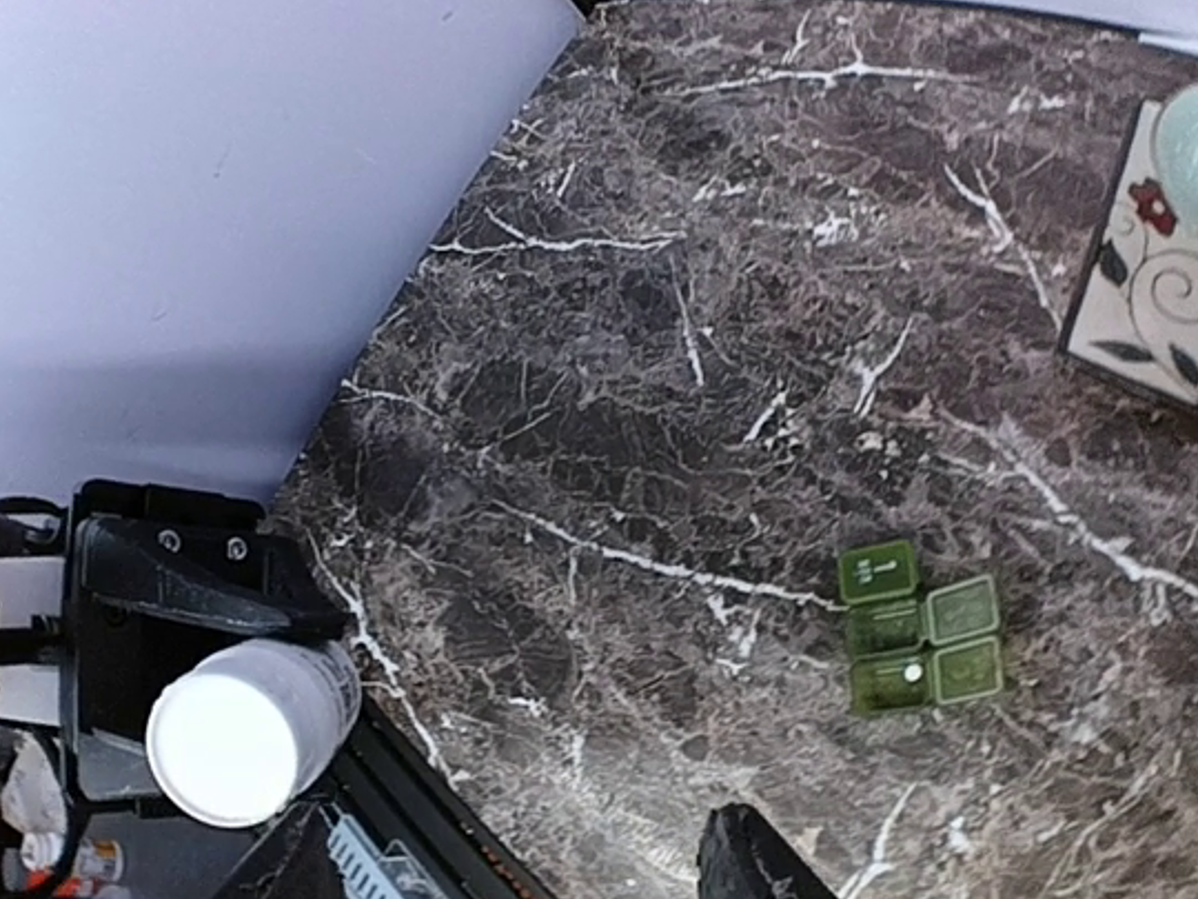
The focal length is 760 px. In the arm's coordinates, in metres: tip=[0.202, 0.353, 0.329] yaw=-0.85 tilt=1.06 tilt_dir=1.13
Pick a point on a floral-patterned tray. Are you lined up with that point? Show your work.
Floral-patterned tray: at (1159, 318)
Spot straight below the gripper: (894, 799)
Offset right in the picture ~ 0.205 m
Offset up in the picture ~ 0.211 m
Picture right, in the arm's axes = (cos(yaw), sin(yaw)) = (cos(-0.85), sin(-0.85)) = (0.660, -0.751)
Picture up, in the arm's axes = (-sin(yaw), cos(yaw)) = (0.751, 0.660)
Move = offset right * picture right + offset up * picture up = 0.205 * (0.660, -0.751) + 0.211 * (0.751, 0.660) = (0.294, -0.015) m
Target = tip + move = (0.202, 0.353) + (0.294, -0.015) = (0.496, 0.338) m
Distance to move = sqrt(0.294**2 + (-0.015)**2) = 0.294 m
Lined up (within 0.02 m)? 0.294 >= 0.02, so no
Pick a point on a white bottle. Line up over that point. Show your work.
White bottle: at (247, 729)
Spot straight below the gripper: (894, 799)
Offset right in the picture ~ -0.049 m
Offset up in the picture ~ 0.017 m
Picture right, in the arm's axes = (cos(yaw), sin(yaw)) = (cos(-0.85), sin(-0.85)) = (0.660, -0.751)
Picture up, in the arm's axes = (-sin(yaw), cos(yaw)) = (0.751, 0.660)
Move = offset right * picture right + offset up * picture up = -0.049 * (0.660, -0.751) + 0.017 * (0.751, 0.660) = (-0.020, 0.048) m
Target = tip + move = (0.202, 0.353) + (-0.020, 0.048) = (0.182, 0.401) m
Distance to move = sqrt((-0.020)**2 + 0.048**2) = 0.052 m
Lined up to begin with (within 0.02 m)? 0.052 >= 0.02, so no
